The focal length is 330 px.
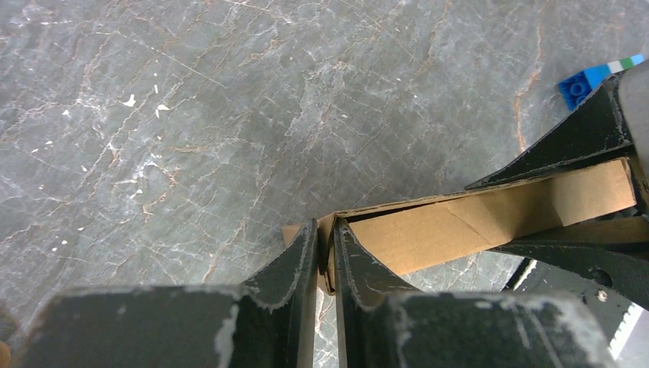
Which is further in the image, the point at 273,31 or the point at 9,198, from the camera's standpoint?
the point at 273,31

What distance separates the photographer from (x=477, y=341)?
1.19 inches

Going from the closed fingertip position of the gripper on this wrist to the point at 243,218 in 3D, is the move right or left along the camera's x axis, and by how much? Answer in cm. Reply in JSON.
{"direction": "left", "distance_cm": 6.9}

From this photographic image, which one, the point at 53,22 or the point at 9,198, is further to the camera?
the point at 53,22

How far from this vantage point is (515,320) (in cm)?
3.1

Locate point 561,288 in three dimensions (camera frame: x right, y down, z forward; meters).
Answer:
(0.233, 0.104, 0.329)

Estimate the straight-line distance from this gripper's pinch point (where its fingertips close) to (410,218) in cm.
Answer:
4.2

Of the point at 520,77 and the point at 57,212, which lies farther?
the point at 520,77

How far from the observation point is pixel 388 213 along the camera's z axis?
160mm

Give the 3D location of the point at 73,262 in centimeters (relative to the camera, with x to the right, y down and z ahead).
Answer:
(-18.7, 5.6, 23.8)

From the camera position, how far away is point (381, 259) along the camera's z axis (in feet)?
0.51

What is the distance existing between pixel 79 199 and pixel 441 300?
29.3 centimetres

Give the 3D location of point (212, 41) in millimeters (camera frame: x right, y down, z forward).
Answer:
(-106, -129, 296)

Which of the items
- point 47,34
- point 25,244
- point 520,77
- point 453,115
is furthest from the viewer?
point 520,77

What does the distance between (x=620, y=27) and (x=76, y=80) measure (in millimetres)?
622

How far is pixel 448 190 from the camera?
323 mm

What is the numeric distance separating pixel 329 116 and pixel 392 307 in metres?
0.29

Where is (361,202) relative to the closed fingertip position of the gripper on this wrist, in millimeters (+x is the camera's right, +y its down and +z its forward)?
(31, -3, 150)

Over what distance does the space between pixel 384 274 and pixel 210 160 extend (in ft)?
0.74

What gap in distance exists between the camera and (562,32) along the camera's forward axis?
1.329 feet

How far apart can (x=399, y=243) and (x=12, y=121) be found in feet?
0.97

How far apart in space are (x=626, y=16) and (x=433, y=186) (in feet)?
1.29

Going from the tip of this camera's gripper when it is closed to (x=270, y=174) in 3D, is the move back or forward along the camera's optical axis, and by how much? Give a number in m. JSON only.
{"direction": "forward", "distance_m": 0.136}

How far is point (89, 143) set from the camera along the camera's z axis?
25.6cm

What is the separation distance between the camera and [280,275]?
0.278ft

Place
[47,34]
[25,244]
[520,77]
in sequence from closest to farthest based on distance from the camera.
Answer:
1. [25,244]
2. [47,34]
3. [520,77]

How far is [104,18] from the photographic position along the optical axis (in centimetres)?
27.7
